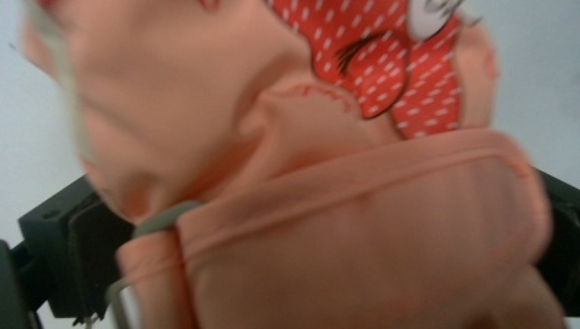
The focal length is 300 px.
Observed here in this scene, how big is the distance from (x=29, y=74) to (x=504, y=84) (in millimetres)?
215

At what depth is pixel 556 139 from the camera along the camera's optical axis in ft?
0.446

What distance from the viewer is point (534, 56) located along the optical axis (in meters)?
0.143

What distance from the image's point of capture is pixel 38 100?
0.414 ft

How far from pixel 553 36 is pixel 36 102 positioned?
0.242 m

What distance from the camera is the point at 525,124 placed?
0.449ft

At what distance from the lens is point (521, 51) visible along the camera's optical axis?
0.144 meters

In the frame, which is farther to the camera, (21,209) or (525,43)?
(525,43)

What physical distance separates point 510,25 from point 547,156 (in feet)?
0.220

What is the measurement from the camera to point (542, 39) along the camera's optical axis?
0.146 metres

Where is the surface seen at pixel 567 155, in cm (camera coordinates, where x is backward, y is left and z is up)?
(-13.4, -12.6, 0.4)

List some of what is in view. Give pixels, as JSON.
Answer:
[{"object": "glove", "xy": [328, 170]}]

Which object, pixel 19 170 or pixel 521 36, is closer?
pixel 19 170

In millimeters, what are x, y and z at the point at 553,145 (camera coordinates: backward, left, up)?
(-135, -121, 9)

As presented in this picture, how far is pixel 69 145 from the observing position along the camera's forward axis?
124 mm

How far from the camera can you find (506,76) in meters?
0.141
